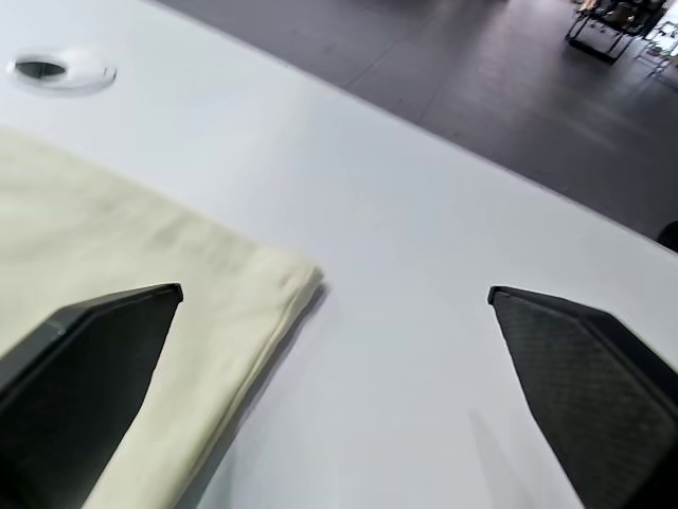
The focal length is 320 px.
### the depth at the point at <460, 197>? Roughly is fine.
Approx. 0.23 m.

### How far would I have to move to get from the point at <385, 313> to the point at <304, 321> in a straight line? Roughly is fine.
Approx. 0.04 m.

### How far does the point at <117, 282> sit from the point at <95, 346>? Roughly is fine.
Approx. 0.09 m.

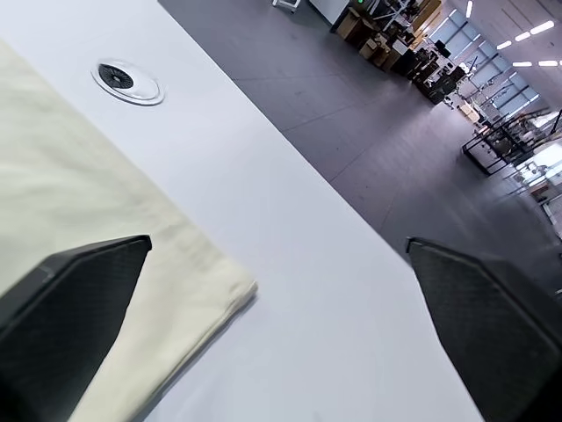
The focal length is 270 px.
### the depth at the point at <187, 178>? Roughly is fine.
Approx. 0.23 m.

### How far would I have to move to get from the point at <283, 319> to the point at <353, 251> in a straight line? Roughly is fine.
Approx. 0.13 m.

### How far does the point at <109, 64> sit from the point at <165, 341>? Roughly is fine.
Approx. 0.26 m.

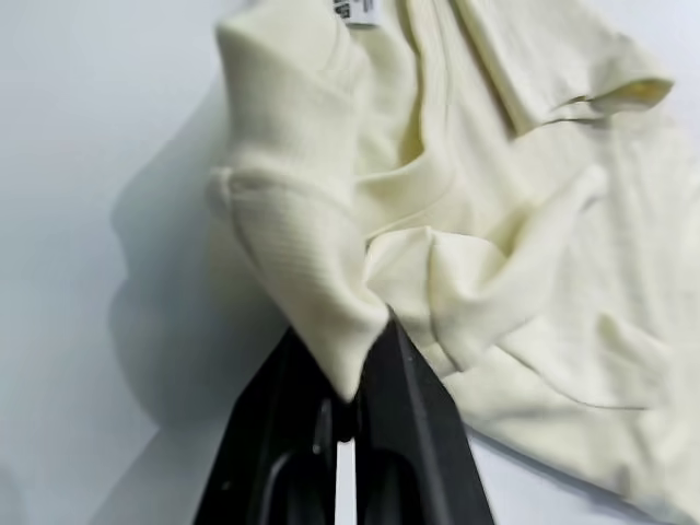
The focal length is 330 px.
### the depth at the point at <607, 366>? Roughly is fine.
Approx. 0.16 m.

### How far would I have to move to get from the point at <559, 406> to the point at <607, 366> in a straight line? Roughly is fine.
Approx. 0.04 m.

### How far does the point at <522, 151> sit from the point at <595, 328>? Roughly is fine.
Approx. 0.10 m.

